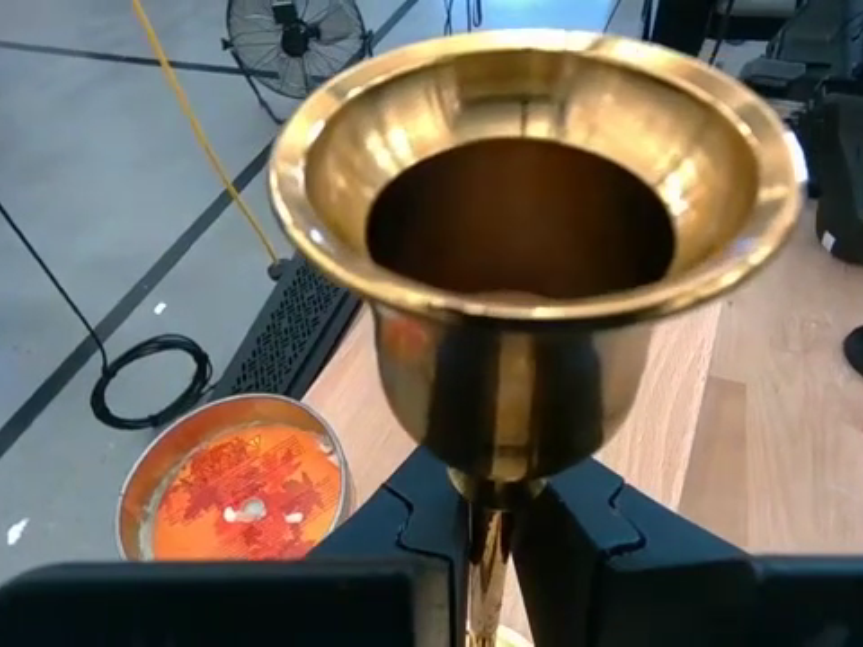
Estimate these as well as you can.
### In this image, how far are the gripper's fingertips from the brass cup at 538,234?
1.6 in

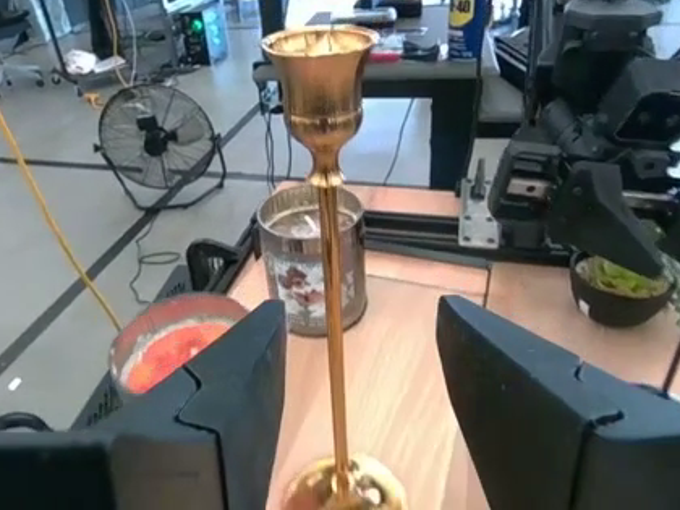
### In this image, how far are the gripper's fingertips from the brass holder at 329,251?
3.0 in

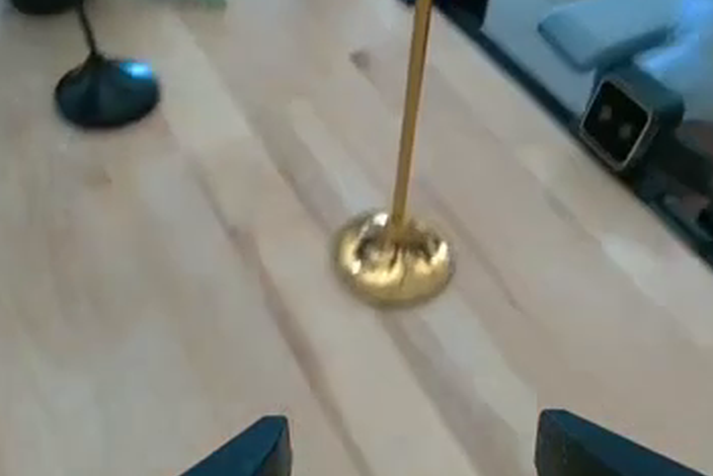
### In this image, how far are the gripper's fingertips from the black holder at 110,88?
15.7 in

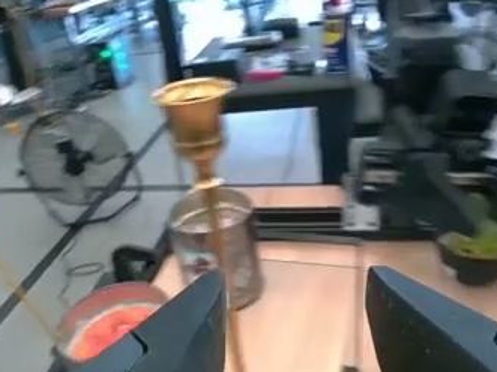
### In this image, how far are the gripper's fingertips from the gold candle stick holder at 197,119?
4.5 in

